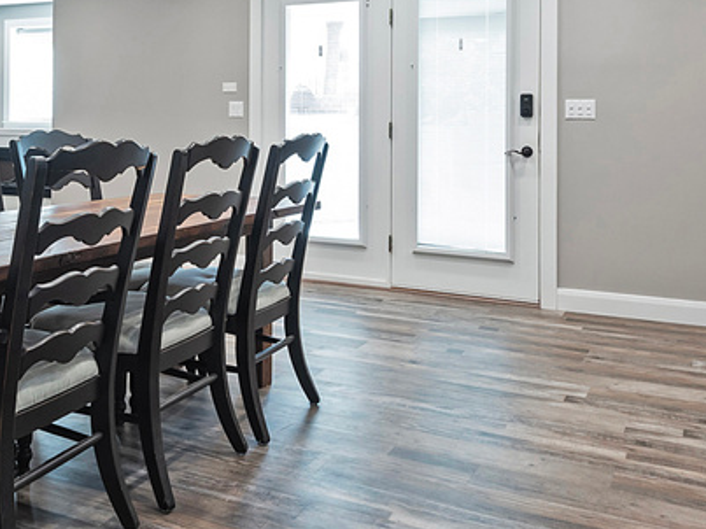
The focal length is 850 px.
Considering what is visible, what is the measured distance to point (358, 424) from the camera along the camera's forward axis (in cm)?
316

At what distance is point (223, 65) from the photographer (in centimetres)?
567

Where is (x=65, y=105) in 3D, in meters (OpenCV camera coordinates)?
(-2.20, -1.22, 6.25)

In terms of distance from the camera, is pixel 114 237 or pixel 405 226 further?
pixel 405 226

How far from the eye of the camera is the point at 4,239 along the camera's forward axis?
248 centimetres

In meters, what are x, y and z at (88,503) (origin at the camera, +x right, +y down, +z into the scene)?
(-0.75, 0.66, 2.47)

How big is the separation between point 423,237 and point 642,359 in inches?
63.5

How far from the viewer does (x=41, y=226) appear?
1.94m

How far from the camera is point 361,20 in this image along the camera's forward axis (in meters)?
5.22

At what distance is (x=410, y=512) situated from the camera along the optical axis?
2513 millimetres

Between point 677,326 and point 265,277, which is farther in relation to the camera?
point 677,326

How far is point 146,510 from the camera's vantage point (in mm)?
2440

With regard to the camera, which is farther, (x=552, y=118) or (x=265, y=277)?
(x=552, y=118)

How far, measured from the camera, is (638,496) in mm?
2663

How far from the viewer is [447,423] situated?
3205mm

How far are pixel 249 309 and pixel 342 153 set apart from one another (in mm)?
2788

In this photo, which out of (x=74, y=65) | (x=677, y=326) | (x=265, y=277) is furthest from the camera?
(x=74, y=65)

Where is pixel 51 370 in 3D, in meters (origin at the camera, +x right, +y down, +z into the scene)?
(-0.73, 0.25, 2.07)

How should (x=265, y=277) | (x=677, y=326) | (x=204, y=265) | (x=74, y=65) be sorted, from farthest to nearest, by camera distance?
(x=74, y=65)
(x=677, y=326)
(x=265, y=277)
(x=204, y=265)

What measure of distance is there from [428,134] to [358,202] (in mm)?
644

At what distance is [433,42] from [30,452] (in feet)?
11.1

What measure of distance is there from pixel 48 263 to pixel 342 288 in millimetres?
3613

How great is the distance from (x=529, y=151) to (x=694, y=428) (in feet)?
6.88
